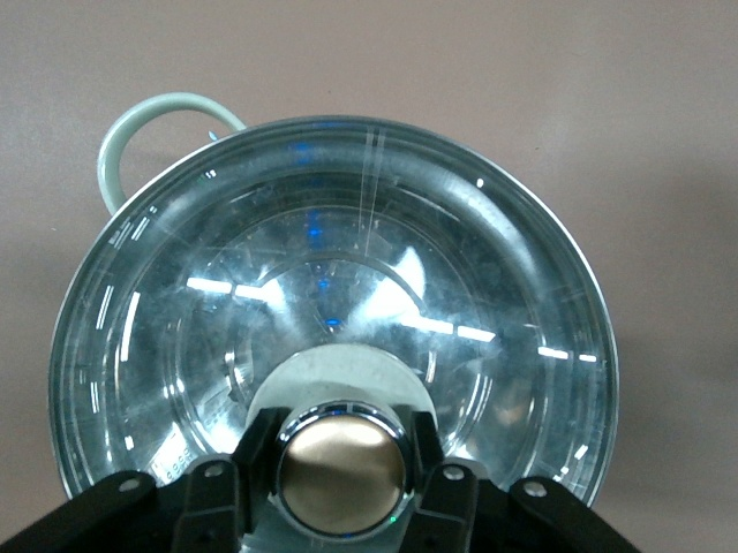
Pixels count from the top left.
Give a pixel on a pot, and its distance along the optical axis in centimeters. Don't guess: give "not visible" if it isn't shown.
column 334, row 311, 23.4 cm
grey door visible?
No
